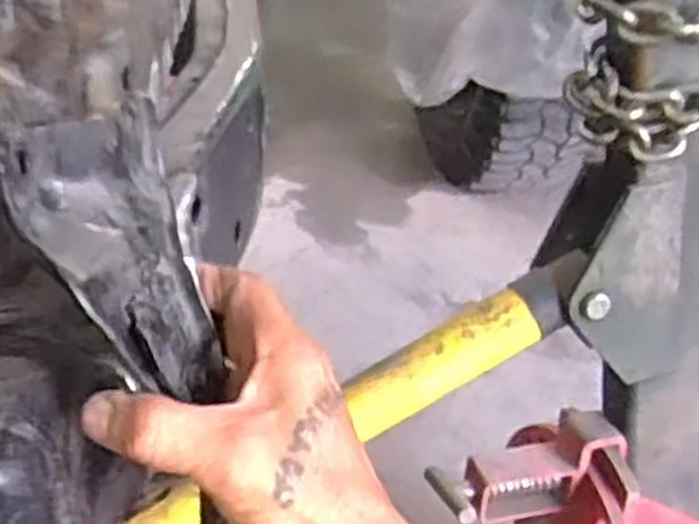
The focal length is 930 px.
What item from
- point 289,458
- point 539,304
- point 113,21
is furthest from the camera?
point 539,304

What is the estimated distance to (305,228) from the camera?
78.41 inches

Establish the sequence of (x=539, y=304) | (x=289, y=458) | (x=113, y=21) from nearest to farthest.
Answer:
(x=289, y=458)
(x=113, y=21)
(x=539, y=304)

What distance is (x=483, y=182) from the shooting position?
2142 millimetres

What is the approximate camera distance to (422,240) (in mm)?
2017

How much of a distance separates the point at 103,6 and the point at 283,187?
184.5 centimetres

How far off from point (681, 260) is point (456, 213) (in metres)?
1.378

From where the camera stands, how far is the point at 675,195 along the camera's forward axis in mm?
764

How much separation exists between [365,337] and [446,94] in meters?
0.651

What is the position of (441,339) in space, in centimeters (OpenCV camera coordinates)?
(8.1, 6.8, 80.1)

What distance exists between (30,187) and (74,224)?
0.020 metres

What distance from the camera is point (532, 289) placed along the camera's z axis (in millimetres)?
791

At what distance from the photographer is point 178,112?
0.602m

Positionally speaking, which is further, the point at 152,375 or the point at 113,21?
the point at 113,21

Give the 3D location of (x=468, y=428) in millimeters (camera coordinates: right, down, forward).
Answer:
(202, 282, 1541)

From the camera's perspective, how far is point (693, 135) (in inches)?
29.92

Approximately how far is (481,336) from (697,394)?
240mm

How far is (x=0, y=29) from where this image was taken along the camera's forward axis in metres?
0.354

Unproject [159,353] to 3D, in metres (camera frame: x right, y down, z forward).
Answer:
(-0.070, 0.035, 0.347)

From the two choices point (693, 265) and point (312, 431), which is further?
point (693, 265)

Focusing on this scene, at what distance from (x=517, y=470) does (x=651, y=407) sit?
0.142 metres

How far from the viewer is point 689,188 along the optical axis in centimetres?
77.8

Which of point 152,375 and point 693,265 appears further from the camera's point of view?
point 693,265
